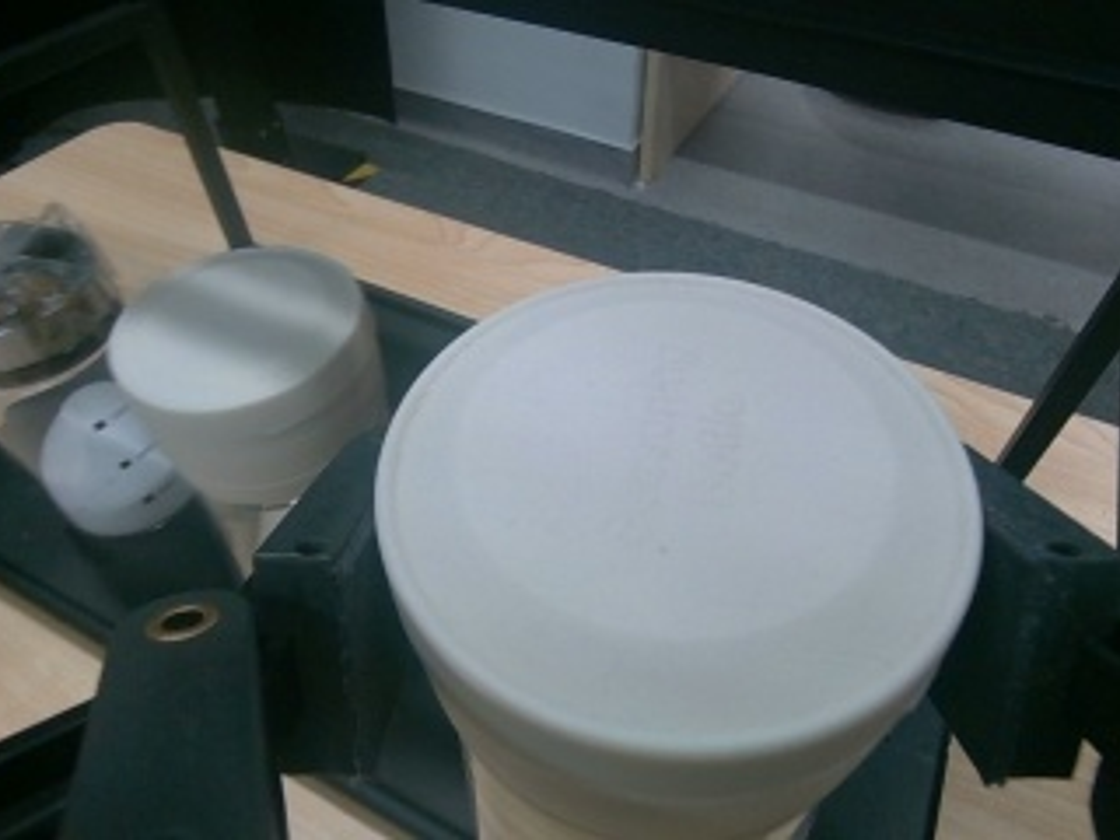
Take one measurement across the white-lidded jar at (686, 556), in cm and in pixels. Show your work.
Real size ~ 5.5 cm
Edges: (383, 556), (981, 556)
Size in the image = 981 - 383 = 598 px
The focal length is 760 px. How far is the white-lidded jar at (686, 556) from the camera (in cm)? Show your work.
Distance = focal length * real size / size in the image = 760 * 5.5 / 598 = 7.0 cm
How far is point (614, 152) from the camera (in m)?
1.72
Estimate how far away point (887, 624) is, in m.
0.07
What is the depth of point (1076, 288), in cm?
146.8
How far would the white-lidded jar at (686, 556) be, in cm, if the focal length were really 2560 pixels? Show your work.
Distance = focal length * real size / size in the image = 2560 * 5.5 / 598 = 23.5 cm
